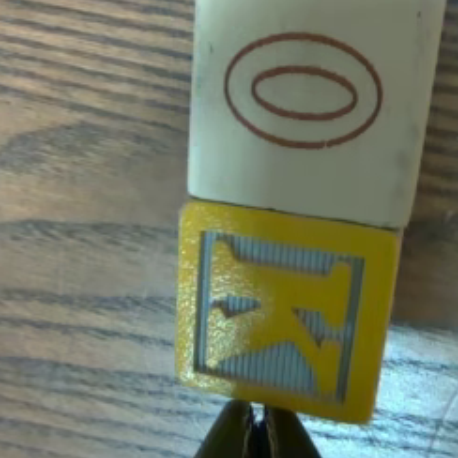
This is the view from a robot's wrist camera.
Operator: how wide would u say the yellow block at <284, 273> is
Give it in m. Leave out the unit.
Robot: 0.029
